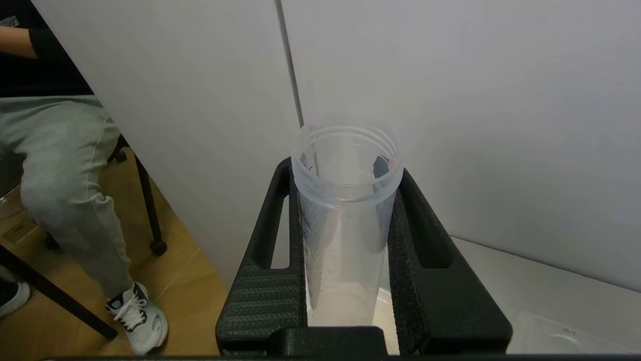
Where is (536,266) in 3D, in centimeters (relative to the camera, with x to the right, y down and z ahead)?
(21.1, 8.4, 32.9)

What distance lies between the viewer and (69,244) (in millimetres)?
898

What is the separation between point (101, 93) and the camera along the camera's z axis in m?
0.560

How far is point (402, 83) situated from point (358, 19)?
0.062 metres

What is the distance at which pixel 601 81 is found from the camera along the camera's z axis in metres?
0.210

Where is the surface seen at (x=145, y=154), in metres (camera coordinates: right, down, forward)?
(-0.350, -0.053, 0.656)

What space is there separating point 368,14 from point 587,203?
0.232 m

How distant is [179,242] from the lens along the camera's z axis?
1427 millimetres

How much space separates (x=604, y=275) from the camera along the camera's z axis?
1.019 feet

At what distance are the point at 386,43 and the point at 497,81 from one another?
0.281 ft

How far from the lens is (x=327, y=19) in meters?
0.263

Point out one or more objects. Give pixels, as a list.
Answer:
- empty clear tube (345, 199)

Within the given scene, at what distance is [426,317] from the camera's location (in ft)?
0.218

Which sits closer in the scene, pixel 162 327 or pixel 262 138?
pixel 262 138

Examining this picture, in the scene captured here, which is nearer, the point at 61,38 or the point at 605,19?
the point at 605,19

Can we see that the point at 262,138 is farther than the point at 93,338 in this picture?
No

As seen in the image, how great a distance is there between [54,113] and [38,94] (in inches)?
2.69

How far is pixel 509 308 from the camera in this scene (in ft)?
0.992
